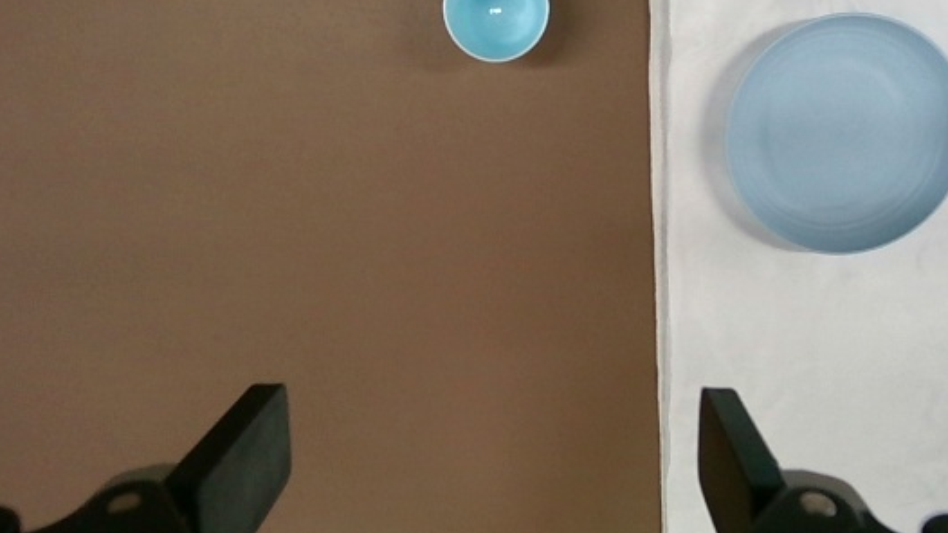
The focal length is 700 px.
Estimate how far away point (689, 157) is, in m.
0.594
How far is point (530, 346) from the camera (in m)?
0.623
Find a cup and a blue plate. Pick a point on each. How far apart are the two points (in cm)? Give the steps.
Cup: at (496, 9), depth ≈ 57.2 cm
Blue plate: at (846, 134), depth ≈ 58.1 cm
Offset across the image ≈ 30.8 cm
Depth offset = 58.1 - 57.2 = 0.9 cm
Total distance = √(offset across the image² + depth offset²) = √(30.8² + 0.9²) = 30.8 cm
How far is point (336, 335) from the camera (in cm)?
62.6
